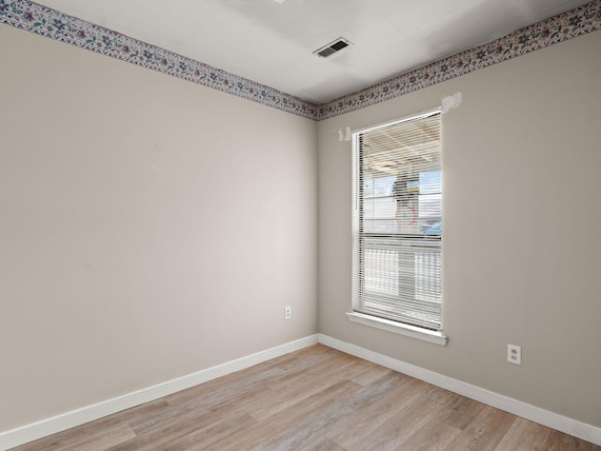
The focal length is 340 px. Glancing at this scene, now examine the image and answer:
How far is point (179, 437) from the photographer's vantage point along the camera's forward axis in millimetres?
2057

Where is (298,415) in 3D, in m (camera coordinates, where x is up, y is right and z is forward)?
(-1.28, -0.01, 2.31)

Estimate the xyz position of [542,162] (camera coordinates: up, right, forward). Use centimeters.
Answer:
(41, 157, 222)

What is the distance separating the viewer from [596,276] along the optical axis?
2030mm

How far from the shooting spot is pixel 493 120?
8.02 feet

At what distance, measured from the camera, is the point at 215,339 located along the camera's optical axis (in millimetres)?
2864

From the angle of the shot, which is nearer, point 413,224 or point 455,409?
point 455,409

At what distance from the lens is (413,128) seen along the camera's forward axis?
9.65 ft

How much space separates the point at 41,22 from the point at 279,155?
1964mm

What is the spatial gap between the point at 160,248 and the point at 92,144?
0.83 metres

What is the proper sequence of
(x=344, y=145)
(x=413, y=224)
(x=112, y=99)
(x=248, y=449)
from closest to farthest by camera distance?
(x=248, y=449)
(x=112, y=99)
(x=413, y=224)
(x=344, y=145)

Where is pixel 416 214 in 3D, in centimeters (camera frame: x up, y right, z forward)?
(9, 99, 292)

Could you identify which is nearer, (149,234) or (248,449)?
(248,449)

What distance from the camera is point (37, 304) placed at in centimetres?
205

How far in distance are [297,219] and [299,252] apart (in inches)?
13.4

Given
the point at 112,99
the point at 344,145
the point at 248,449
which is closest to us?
the point at 248,449

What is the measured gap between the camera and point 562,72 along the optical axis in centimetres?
215

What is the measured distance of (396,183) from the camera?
3.07 meters

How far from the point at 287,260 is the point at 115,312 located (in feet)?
5.29

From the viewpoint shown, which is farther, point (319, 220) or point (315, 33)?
point (319, 220)

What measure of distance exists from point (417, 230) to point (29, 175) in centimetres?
277

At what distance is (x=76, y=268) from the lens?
219 cm

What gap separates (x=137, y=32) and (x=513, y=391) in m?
3.54
